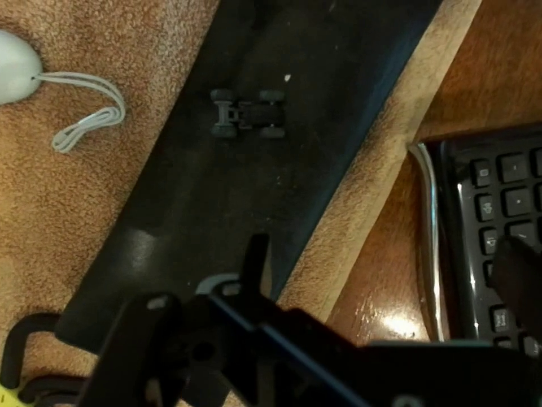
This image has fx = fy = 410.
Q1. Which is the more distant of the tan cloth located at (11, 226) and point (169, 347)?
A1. tan cloth located at (11, 226)

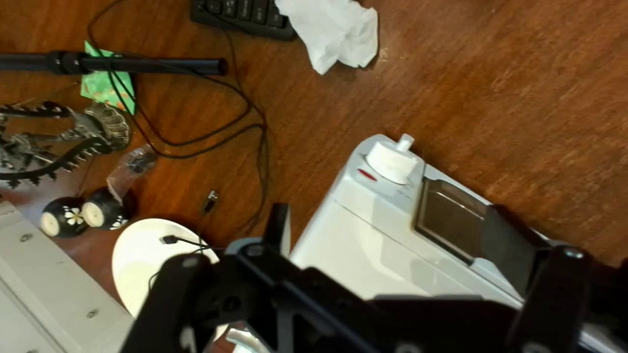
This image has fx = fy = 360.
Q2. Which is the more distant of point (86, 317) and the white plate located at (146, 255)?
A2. point (86, 317)

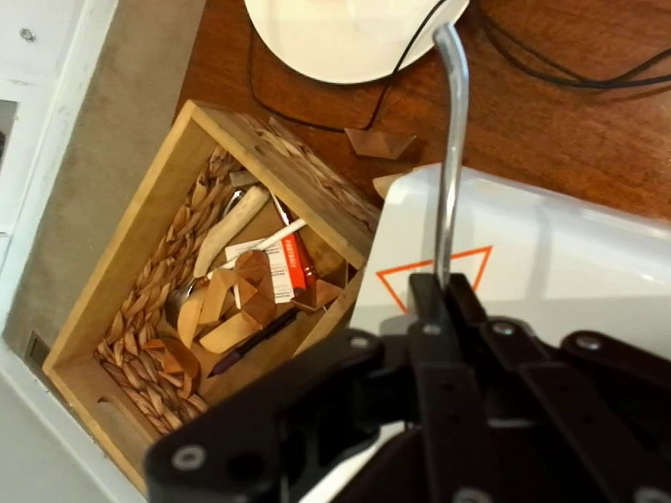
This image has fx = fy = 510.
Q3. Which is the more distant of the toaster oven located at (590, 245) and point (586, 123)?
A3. point (586, 123)

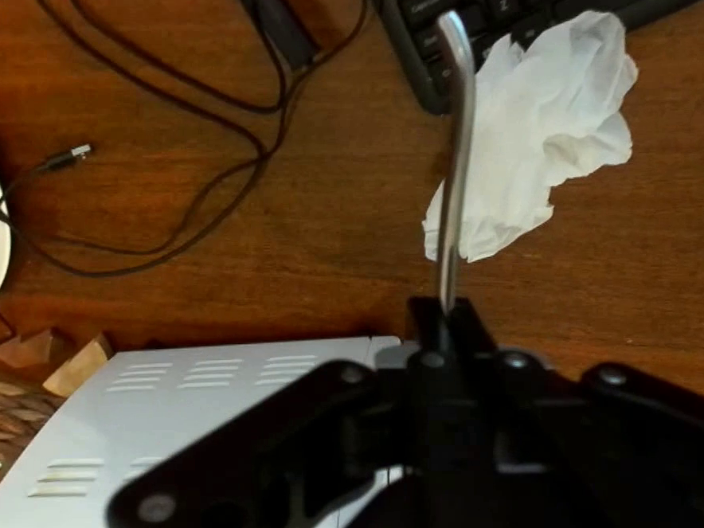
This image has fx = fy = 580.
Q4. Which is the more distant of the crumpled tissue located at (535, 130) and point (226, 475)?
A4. crumpled tissue located at (535, 130)

